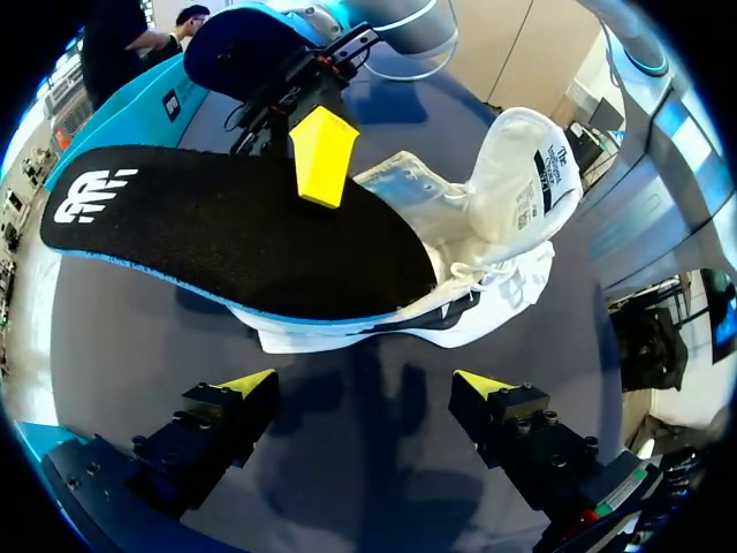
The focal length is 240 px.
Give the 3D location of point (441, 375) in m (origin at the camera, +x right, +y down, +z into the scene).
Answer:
(0.065, 0.081, 0.194)

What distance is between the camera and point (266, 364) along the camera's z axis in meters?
0.184

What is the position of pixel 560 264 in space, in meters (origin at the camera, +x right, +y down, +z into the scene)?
(0.264, -0.023, 0.255)

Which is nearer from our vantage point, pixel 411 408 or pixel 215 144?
pixel 411 408

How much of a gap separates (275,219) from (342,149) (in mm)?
39

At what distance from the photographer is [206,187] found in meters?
0.071

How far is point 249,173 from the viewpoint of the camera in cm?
8.3

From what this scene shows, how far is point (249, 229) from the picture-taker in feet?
0.259

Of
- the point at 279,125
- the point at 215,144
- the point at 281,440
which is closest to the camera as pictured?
the point at 279,125

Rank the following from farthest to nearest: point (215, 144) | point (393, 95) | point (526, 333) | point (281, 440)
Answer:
point (393, 95)
point (215, 144)
point (526, 333)
point (281, 440)

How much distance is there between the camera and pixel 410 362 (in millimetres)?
197

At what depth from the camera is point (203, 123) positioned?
0.302 metres

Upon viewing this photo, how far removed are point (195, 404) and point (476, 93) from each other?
2614 mm

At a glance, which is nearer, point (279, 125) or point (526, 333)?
point (279, 125)

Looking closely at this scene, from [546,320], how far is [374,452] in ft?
0.752

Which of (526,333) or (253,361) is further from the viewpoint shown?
(526,333)

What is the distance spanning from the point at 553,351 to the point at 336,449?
24.8 cm

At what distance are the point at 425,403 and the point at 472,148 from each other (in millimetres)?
364

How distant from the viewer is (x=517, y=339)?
0.695 feet

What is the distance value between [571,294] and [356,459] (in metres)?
0.320

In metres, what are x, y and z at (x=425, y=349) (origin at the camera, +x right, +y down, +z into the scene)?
(0.051, 0.059, 0.202)

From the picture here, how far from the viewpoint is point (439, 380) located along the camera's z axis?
19.2cm

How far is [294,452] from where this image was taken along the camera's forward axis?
6.22 inches
